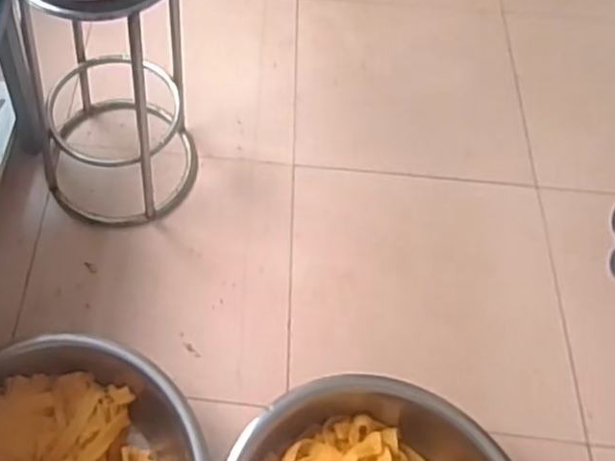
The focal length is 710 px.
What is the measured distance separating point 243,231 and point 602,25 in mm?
1295

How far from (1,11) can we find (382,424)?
3.540 feet

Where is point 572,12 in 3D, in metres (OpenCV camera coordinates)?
(0.771, -0.652, 2.210)

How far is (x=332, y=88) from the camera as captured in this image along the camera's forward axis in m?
1.932

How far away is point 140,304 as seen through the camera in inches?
61.04

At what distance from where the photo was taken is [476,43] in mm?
2102

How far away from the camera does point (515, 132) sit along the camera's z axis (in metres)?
1.967

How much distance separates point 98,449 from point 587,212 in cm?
126.3

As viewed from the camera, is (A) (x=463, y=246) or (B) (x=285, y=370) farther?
(A) (x=463, y=246)

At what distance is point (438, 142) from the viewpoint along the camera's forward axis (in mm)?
1905

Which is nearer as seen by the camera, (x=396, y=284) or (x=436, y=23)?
(x=396, y=284)

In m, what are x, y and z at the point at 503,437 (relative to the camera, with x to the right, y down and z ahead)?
(0.376, 0.405, 1.580)

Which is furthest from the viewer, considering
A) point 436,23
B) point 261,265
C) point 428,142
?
point 436,23

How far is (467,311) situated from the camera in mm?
1709

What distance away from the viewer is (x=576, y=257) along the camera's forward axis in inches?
70.49

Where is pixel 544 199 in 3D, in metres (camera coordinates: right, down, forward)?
(0.562, -0.085, 1.864)

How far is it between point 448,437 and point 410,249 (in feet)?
1.423

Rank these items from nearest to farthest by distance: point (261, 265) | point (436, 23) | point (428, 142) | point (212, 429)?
1. point (212, 429)
2. point (261, 265)
3. point (428, 142)
4. point (436, 23)

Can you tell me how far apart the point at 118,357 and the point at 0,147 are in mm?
571

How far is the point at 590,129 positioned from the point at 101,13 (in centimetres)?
141.2

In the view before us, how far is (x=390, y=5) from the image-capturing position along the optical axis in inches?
84.52

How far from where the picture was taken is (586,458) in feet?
5.166

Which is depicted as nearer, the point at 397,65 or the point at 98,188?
the point at 98,188
